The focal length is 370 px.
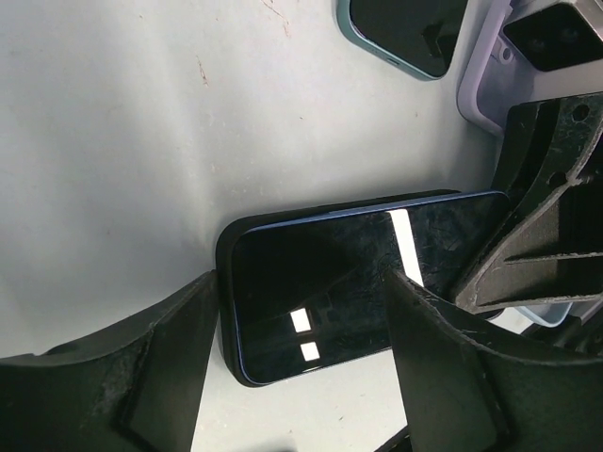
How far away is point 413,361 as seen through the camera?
109 millimetres

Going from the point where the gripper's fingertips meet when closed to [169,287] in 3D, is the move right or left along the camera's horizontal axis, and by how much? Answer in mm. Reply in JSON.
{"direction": "left", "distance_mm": 51}

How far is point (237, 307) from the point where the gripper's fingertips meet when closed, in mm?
29

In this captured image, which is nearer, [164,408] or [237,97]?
[164,408]

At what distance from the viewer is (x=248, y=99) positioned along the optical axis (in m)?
0.146

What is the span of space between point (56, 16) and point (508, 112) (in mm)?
222

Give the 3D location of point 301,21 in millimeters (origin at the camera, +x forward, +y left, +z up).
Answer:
(152, 1, 86)

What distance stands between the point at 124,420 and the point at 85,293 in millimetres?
71

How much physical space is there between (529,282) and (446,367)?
0.136 metres

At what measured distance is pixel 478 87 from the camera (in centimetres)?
21.2

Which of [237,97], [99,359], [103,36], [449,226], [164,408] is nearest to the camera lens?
[99,359]

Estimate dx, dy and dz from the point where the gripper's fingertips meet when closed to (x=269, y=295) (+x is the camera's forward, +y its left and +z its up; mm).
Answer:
(4, 13, -10)

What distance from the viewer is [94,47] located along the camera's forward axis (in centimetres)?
11.5

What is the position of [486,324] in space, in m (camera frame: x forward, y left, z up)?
(0.089, -0.044, -0.023)

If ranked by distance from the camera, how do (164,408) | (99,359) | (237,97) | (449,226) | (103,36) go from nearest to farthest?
(99,359) → (164,408) → (103,36) → (237,97) → (449,226)

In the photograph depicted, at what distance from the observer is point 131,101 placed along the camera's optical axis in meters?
0.124

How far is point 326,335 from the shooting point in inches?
6.57

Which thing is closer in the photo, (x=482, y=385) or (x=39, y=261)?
(x=482, y=385)

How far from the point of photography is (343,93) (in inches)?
6.67

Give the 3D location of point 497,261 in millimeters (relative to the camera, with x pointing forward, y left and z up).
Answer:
(181, -96, -16)

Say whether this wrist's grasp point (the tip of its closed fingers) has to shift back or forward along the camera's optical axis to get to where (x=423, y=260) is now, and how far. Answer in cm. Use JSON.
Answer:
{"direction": "forward", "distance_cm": 2.8}

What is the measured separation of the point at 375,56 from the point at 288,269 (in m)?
0.110

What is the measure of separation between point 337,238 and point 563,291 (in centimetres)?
13.0

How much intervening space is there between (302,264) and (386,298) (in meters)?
0.037

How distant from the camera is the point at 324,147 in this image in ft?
0.557

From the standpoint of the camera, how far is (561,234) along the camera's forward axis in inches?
7.42

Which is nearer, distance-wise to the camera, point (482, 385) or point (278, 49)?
point (482, 385)
